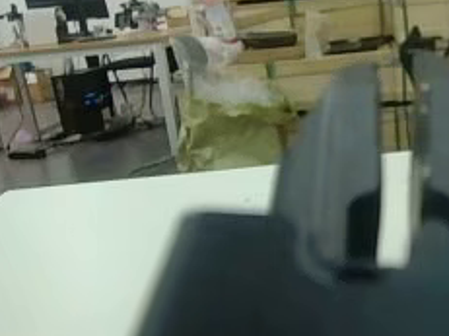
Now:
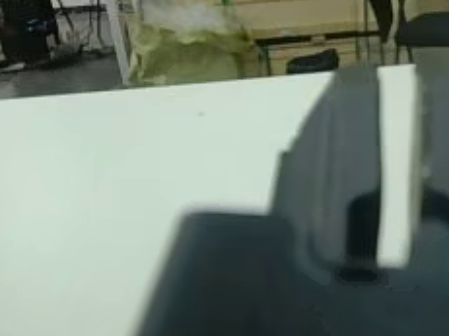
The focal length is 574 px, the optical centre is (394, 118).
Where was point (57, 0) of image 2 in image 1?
[113, 75]
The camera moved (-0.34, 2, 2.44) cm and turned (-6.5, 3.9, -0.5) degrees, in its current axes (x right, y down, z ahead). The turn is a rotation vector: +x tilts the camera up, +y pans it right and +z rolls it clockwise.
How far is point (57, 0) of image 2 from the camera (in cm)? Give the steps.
Match in image 1: (113, 75)
Lens distortion: small
Corrected for the turn = (113, 75) rotated by (6.5, -3.9, 0.5) degrees = (59, 3)
Shift in y = 3 - 0 = 3 px, too small to triangulate
Estimated depth ~ 381.7 cm
